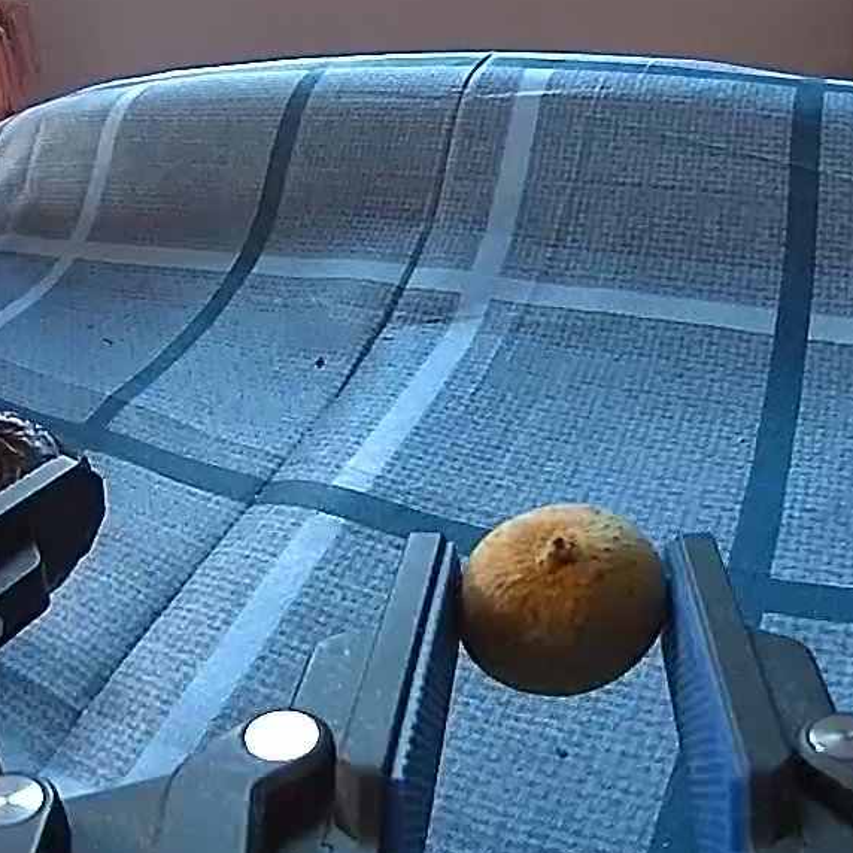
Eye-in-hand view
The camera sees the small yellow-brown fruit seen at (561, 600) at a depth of 11 cm.
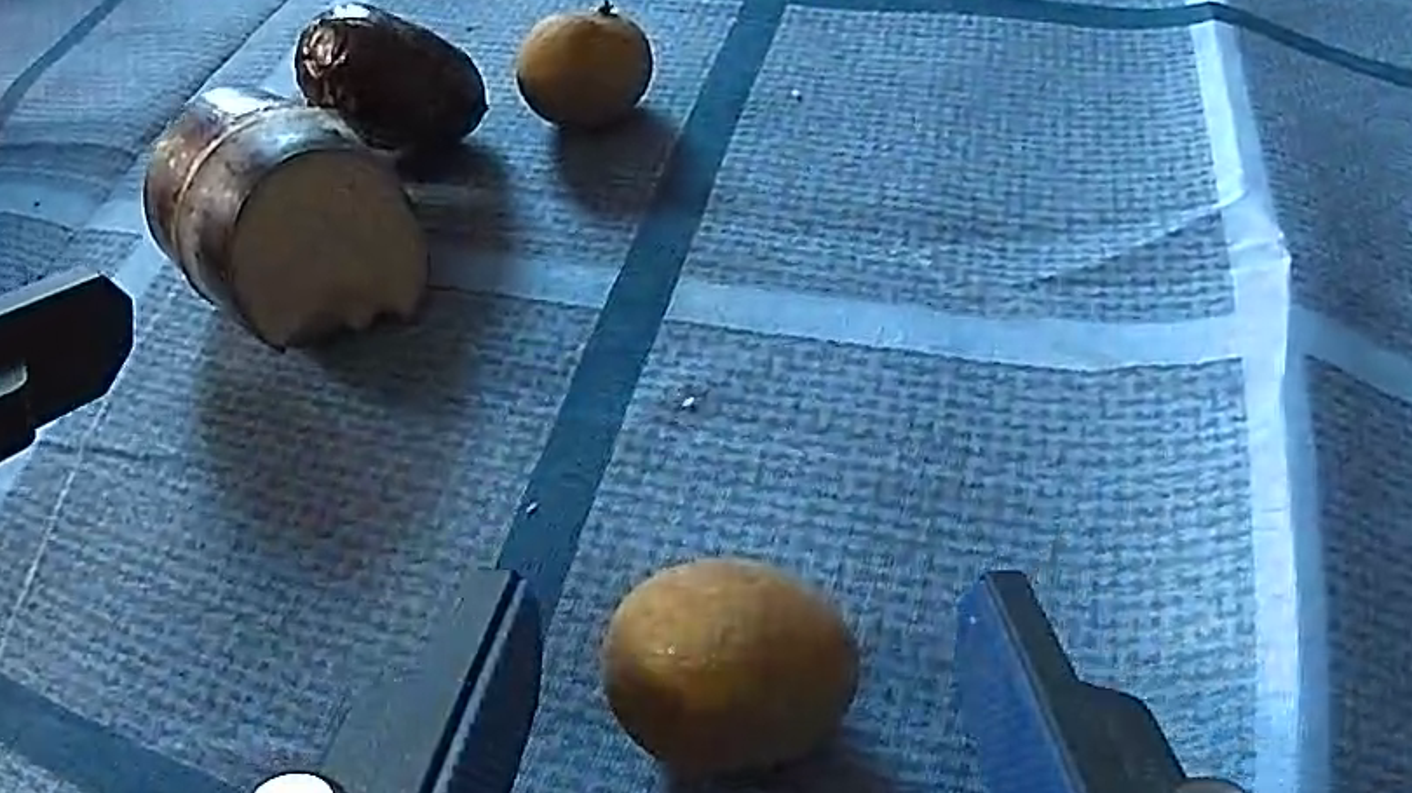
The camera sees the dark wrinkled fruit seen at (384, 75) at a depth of 19 cm.
